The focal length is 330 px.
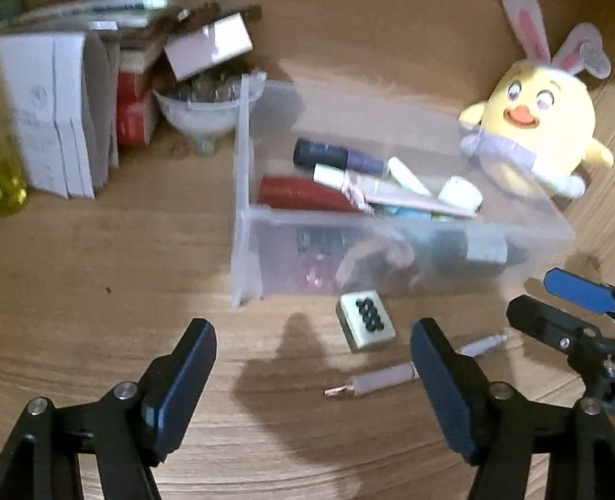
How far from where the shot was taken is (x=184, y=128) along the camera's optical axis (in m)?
0.27

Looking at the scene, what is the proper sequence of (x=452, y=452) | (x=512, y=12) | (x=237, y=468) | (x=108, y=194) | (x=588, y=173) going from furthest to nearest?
1. (x=588, y=173)
2. (x=512, y=12)
3. (x=108, y=194)
4. (x=452, y=452)
5. (x=237, y=468)

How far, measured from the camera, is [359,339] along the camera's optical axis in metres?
0.18

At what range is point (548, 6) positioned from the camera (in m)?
0.27

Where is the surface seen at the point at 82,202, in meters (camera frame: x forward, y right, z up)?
(0.221, -0.180, 0.037)

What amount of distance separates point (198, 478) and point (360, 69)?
40.5 centimetres

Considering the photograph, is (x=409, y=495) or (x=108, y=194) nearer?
(x=409, y=495)

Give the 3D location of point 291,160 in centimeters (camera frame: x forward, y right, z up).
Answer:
(30.2, -1.5, 8.3)

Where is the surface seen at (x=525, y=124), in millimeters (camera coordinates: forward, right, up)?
(297, 245, 139)

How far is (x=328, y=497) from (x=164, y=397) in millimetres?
116

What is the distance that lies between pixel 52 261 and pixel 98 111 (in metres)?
0.11

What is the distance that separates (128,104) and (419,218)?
242mm

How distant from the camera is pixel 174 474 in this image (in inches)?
4.92

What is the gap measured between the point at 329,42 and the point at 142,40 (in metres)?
0.20

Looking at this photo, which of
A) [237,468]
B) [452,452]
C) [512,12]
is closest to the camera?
[237,468]

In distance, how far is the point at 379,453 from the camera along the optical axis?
0.500 feet

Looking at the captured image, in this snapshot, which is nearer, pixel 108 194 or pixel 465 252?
pixel 465 252

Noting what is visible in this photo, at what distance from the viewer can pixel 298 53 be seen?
0.32 metres

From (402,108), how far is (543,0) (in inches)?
12.15

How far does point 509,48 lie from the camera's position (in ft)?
1.08

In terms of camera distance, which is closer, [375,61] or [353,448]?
[353,448]

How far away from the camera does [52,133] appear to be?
0.580ft

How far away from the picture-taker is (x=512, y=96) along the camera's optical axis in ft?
1.02
